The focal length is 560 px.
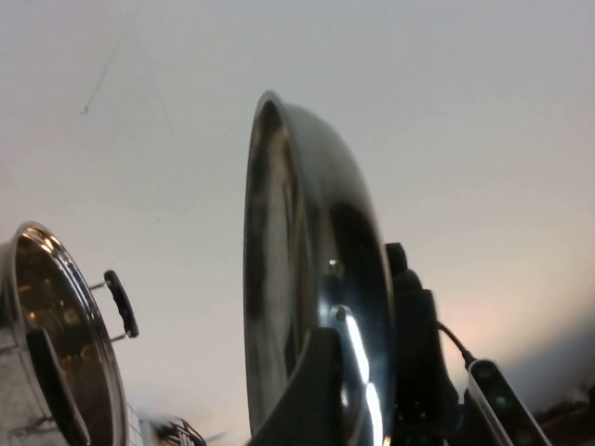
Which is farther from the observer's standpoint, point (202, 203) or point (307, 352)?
point (202, 203)

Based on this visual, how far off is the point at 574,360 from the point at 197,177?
0.97m

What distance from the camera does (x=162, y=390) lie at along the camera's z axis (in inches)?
41.36

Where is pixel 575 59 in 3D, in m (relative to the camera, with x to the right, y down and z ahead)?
(0.339, -0.207, 0.684)

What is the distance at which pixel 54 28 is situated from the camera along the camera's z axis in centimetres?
51.9

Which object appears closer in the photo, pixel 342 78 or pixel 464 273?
pixel 342 78

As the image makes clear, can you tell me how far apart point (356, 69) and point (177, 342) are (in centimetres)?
56.6

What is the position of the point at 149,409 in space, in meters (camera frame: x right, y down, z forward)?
(-0.273, 0.338, 1.066)

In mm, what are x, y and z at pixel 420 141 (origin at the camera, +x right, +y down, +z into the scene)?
(162, -114, 720)

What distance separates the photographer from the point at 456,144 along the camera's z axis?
2.424ft

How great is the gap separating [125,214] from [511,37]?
50.4 cm

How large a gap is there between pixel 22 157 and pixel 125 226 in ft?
0.50

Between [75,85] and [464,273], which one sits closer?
[75,85]

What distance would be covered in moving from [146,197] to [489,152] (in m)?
0.46

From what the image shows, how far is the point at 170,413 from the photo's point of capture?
1090 millimetres

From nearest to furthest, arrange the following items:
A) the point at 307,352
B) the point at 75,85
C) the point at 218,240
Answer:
the point at 307,352 < the point at 75,85 < the point at 218,240

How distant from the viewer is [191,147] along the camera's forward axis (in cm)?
65.6

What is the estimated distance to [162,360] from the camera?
3.270 ft

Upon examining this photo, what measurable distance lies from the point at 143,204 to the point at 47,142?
13.8 cm

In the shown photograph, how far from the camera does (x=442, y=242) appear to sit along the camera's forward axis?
0.87 m

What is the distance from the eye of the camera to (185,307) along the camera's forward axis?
880mm

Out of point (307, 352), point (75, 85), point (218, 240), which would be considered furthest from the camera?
point (218, 240)

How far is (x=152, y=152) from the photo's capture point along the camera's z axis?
2.126 ft
